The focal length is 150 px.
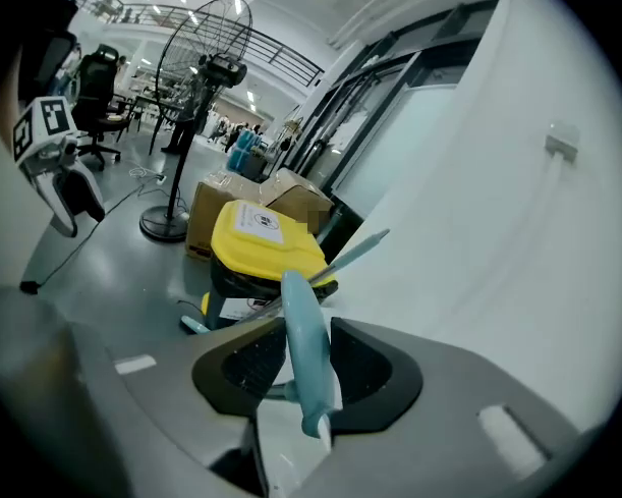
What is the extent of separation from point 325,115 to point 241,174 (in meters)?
1.956

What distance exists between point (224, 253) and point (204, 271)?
0.672 meters

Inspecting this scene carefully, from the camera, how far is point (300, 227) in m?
0.652

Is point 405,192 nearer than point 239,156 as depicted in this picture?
Yes

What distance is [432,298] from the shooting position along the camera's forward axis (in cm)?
27.5

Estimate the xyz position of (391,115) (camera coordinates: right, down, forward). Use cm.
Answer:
(69.3, -112.8, 96.9)

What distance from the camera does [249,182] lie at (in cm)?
103.9

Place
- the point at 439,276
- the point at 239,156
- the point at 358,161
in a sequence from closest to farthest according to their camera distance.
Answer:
the point at 439,276
the point at 358,161
the point at 239,156

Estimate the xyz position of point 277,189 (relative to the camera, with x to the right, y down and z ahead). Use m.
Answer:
(-0.196, -0.346, 0.852)

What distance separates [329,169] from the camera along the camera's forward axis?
1488mm

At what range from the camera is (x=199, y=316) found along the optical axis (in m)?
0.606

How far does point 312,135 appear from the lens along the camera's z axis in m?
2.333

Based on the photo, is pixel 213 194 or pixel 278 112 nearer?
pixel 213 194

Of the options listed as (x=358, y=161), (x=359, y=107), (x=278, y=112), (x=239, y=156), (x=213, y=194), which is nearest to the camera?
(x=213, y=194)

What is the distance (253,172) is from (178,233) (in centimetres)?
247.2

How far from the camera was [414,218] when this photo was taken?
34.9 centimetres

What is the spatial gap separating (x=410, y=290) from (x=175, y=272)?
105.0 cm

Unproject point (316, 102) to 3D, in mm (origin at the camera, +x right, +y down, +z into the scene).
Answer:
(133, -3243, 2613)

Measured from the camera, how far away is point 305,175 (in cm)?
192.3

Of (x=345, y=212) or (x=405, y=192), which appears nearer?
(x=405, y=192)

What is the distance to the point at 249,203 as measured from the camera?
541 mm

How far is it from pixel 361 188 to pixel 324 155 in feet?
3.177

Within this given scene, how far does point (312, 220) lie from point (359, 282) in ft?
1.895
